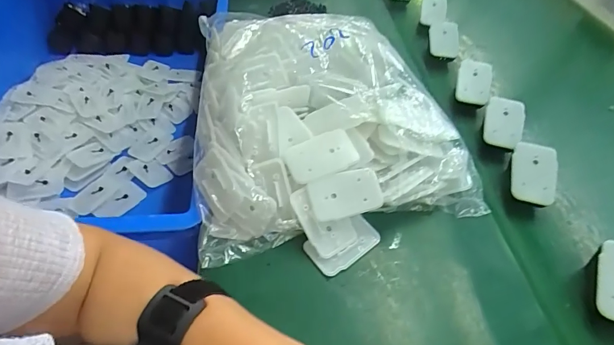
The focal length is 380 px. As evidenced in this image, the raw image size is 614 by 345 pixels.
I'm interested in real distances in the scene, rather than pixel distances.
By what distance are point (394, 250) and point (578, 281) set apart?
0.169 m

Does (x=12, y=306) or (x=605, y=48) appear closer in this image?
(x=12, y=306)

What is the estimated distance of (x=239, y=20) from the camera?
1.478 feet

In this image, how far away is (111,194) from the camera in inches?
21.40

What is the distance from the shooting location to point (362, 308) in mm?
326

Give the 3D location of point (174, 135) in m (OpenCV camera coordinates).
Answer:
(-0.216, -0.060, 0.619)

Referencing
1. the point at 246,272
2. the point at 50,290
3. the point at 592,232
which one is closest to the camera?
the point at 50,290

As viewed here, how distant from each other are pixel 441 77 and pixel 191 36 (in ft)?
1.439

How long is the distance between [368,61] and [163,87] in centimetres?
41.7

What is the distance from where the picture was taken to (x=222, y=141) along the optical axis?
0.387 metres

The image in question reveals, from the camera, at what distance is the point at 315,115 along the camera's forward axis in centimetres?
40.3

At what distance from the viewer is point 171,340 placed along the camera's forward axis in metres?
0.238

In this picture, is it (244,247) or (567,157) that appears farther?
(567,157)

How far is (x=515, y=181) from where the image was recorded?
1.270 ft

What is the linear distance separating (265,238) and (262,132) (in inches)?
4.17

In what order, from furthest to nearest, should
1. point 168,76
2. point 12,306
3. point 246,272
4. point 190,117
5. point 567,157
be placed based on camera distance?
1. point 567,157
2. point 168,76
3. point 190,117
4. point 246,272
5. point 12,306

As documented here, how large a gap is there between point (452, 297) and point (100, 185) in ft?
1.603

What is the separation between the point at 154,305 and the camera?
25.2 centimetres

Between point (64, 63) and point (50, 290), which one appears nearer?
point (50, 290)

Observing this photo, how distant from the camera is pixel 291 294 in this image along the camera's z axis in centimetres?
33.3

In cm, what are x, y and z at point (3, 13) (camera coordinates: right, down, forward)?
(-58.5, -30.5, 72.7)

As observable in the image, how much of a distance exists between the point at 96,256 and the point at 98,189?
0.297 meters

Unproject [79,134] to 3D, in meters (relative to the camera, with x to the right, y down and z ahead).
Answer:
(-0.344, -0.058, 0.572)
